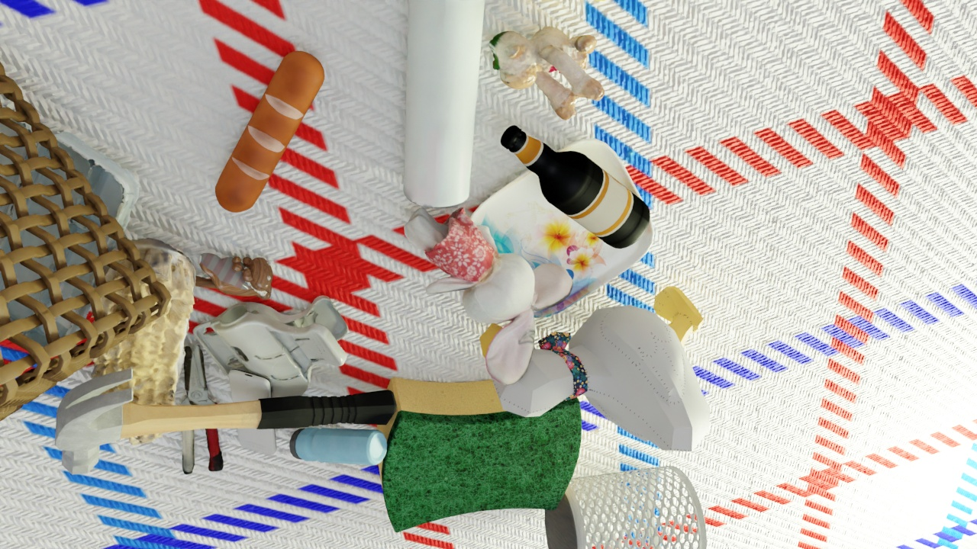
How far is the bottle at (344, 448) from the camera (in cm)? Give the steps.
Opposite edges: (289, 444), (387, 448)
True size ≈ 11.5 cm
Size in pixels = sqrt((387 - 289)^2 + (448 - 444)^2) = 98 px
Focal length ≈ 700 px
Depth = focal length * true size / size in pixels = 700 * 11.5 / 98 = 82.1 cm
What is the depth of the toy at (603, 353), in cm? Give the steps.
Opposite edges: (493, 384), (699, 384)
True size ≈ 23.4 cm
Size in pixels = 699 - 493 = 206 px
Depth = focal length * true size / size in pixels = 700 * 23.4 / 206 = 79.5 cm
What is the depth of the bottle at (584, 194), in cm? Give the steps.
Opposite edges: (503, 132), (641, 234)
True size ≈ 17.3 cm
Size in pixels = sqrt((641 - 503)^2 + (234 - 132)^2) = 172 px
Depth = focal length * true size / size in pixels = 700 * 17.3 / 172 = 70.4 cm
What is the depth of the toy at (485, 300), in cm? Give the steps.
Opposite edges: (413, 213), (560, 299)
True size ≈ 17.5 cm
Size in pixels = sqrt((560 - 413)^2 + (299 - 213)^2) = 170 px
Depth = focal length * true size / size in pixels = 700 * 17.5 / 170 = 72.1 cm
